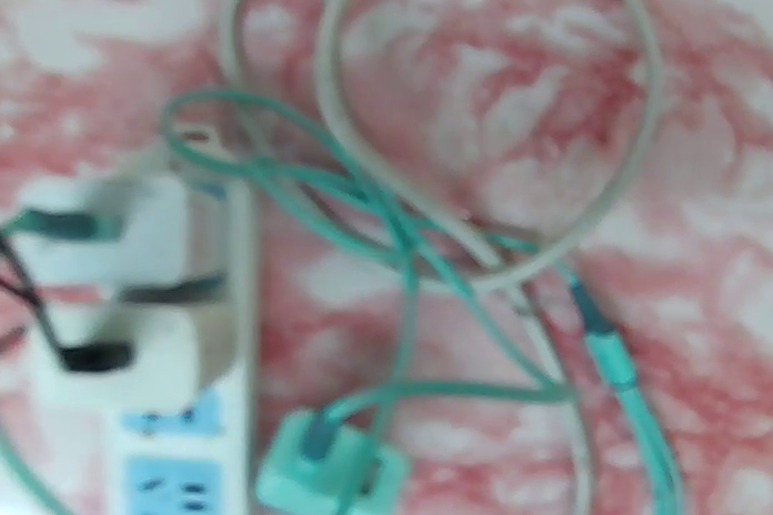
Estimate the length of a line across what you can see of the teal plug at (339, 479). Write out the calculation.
Real span ~ 4.6 cm
Endpoints: (268, 449), (395, 504)
Apparent span = sqrt((395 - 268)**2 + (504 - 449)**2) = 138 px
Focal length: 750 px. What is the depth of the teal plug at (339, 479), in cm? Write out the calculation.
Depth = focal length * real span / apparent span = 750 * 4.6 / 138 = 25.0 cm
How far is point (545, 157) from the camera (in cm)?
26.2
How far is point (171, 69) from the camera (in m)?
0.259
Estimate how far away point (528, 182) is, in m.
0.263
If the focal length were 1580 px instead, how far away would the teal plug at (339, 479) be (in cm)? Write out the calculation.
Depth = focal length * real span / apparent span = 1580 * 4.6 / 138 = 52.7 cm
